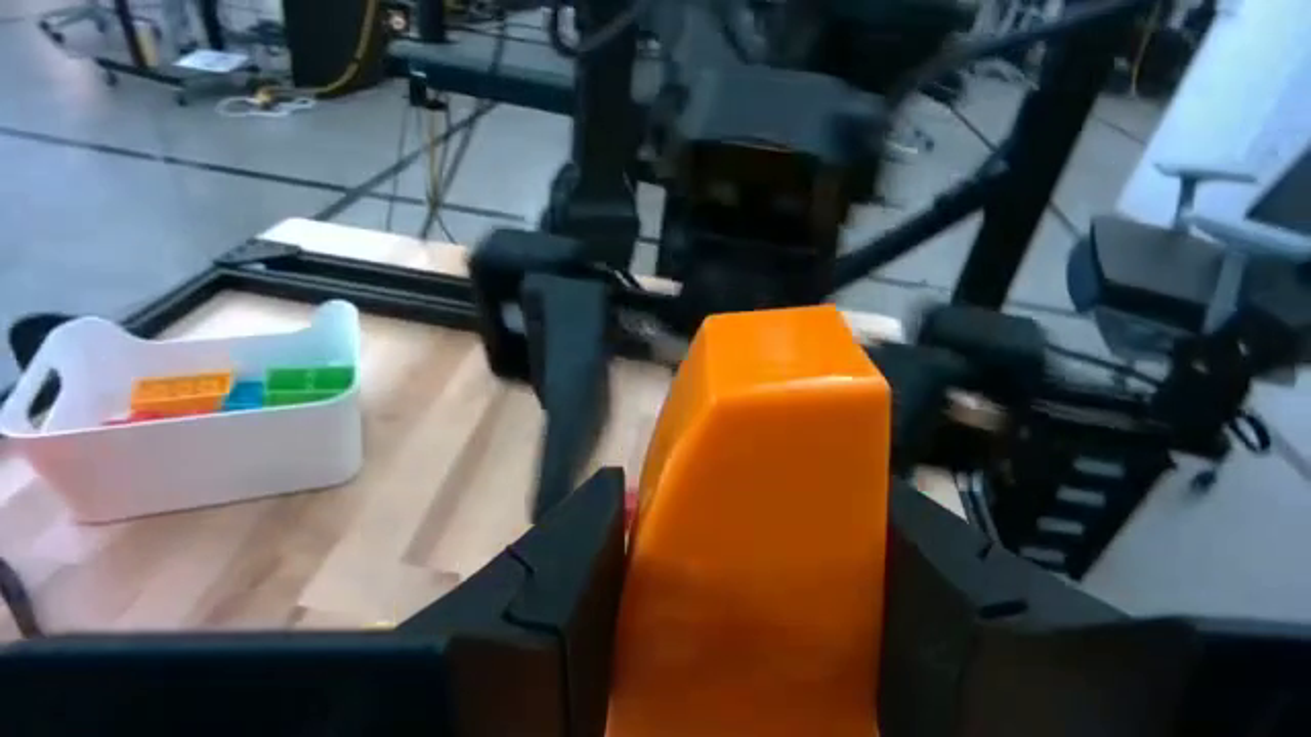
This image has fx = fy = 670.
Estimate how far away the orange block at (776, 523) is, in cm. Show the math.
Physical span ~ 3.0 cm
Endpoints: (637, 516), (886, 529)
Span in the image = sqrt((886 - 637)**2 + (529 - 516)**2) = 249 px
Depth = focal length * physical span / span in the image = 670 * 3.0 / 249 = 8.1 cm
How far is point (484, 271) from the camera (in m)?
0.233
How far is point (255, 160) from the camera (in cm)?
334.8
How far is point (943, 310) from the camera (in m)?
0.207
